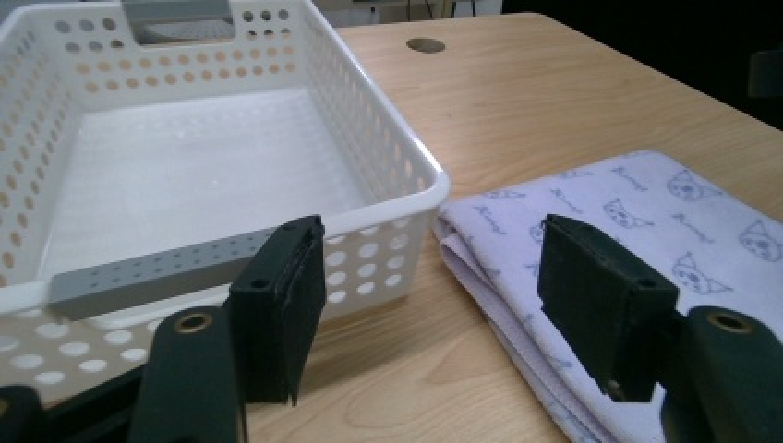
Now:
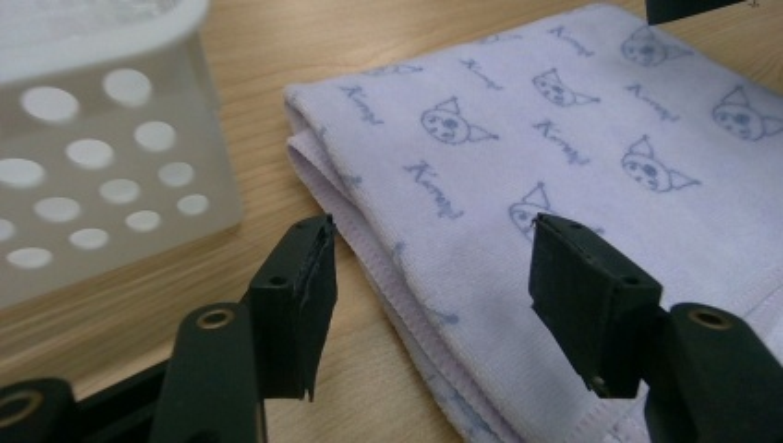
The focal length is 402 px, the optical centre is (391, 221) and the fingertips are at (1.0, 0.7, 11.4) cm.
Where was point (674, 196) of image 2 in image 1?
[713, 297]
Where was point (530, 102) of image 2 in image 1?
[603, 223]
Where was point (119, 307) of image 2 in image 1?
[338, 342]
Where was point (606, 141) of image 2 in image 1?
[660, 255]
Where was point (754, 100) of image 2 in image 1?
[770, 231]
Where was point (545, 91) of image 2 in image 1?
[613, 216]
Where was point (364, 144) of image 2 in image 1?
[497, 248]
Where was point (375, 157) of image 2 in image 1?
[505, 257]
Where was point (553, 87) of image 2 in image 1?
[618, 213]
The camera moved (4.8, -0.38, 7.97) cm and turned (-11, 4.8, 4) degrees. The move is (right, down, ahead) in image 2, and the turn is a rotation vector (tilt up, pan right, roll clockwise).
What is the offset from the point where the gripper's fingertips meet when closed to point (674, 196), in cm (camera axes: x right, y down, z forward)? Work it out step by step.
Match in image 1: (713, 297)
Lens distortion: small
Corrected for the turn = (713, 297) rotated by (11, -4.8, -4) degrees = (659, 197)
Disparity in x = 659 - 674 = -15 px
Pixels from centre = 659 - 391 = 268 px
Depth = (focal length * move right - pixels from centre * move ahead) / disparity = (402 * 4.8 - 268 * 7.97) / (-15) = (1929.6 - 2135.96) / (-15) = -206.36 / (-15) = 13.8 cm
Right of the camera = (x - centre x) * depth / focal length = (674 - 391) * 13.8 / 402 = 9.7 cm
Down from the camera = (y - centre y) * depth / focal length = (196 - 221) * 13.8 / 402 = -0.9 cm
Offset = (right, down, depth) - fingertips = (9.7, -0.9, 13.8) - (1.0, 0.7, 11.4) = (8.7, -1.6, 2.4) cm
If I closed now, would that point be between the fingertips? no
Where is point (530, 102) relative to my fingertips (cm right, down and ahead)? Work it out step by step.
Match in image 1: (603, 223)
Lens distortion: small
Corrected for the turn = (603, 223) rotated by (11, -4.8, -4) degrees = (562, 133)
Disparity in x = 562 - 530 = 32 px
Pixels from centre = 562 - 391 = 171 px
Depth = (focal length * move right - pixels from centre * move ahead) / disparity = (402 * 4.8 - 171 * 7.97) / 32 = (1929.6 - 1362.87) / 32 = 566.73 / 32 = 17.7 cm
Right of the camera = (x - centre x) * depth / focal length = (530 - 391) * 17.7 / 402 = 6.1 cm
Down from the camera = (y - centre y) * depth / focal length = (102 - 221) * 17.7 / 402 = -5.2 cm
Offset = (right, down, depth) - fingertips = (6.1, -5.2, 17.7) - (1.0, 0.7, 11.4) = (5.1, -5.9, 6.3) cm
If I closed now, would that point be between the fingertips? no
